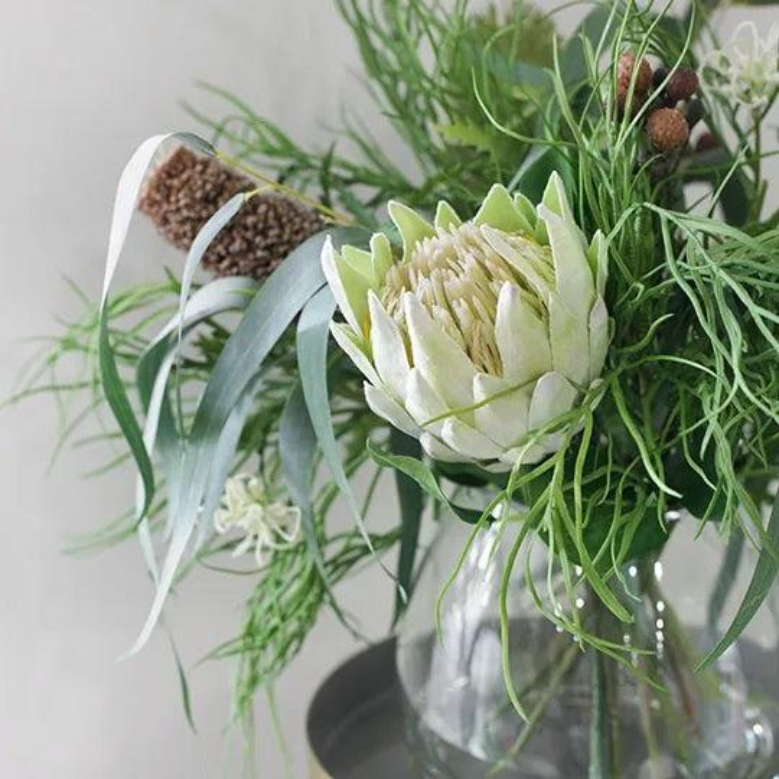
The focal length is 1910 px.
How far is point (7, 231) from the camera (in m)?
0.986
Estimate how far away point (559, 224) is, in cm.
70.5
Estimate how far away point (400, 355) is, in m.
0.708
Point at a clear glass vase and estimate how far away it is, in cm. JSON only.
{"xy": [582, 678], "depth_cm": 90.5}
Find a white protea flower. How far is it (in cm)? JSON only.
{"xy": [475, 323], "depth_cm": 71.0}
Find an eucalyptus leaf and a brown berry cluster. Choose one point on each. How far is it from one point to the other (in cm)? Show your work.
Eucalyptus leaf: pixel (227, 398), depth: about 79.8 cm
Brown berry cluster: pixel (659, 101), depth: about 75.9 cm
Difference in the image plane: about 21.2 cm
Depth difference = 79.8 - 75.9 = 3.9 cm
Distance = sqrt(difference in the image plane^2 + depth difference^2) = sqrt(21.2^2 + 3.9^2) = 21.6 cm
